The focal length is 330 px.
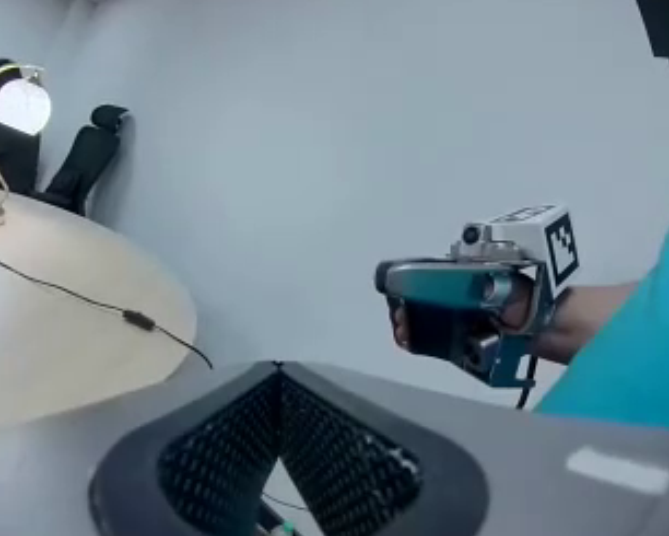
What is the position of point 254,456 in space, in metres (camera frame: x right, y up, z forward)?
(-0.024, -0.064, 0.104)

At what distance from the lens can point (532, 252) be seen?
0.890 feet

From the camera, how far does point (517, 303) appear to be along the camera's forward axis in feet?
0.883

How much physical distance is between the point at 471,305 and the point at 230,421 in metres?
0.210

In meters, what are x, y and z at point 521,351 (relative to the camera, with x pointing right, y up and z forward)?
(0.167, -0.076, 0.288)

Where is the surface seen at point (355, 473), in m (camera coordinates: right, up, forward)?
(0.007, -0.055, 0.085)

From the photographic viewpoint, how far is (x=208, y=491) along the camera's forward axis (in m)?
0.080

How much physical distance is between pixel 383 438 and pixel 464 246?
25.7cm

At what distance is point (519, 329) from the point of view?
0.902 feet

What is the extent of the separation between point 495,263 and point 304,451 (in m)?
0.229

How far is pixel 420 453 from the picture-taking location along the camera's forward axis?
7.1 cm

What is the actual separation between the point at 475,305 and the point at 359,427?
19.6 centimetres

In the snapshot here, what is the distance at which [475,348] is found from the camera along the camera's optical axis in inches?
10.63

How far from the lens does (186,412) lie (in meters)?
0.080

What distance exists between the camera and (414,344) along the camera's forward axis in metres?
0.288

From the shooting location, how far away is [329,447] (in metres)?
0.095

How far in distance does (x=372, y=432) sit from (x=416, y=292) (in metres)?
0.183

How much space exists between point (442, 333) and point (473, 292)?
0.048 meters
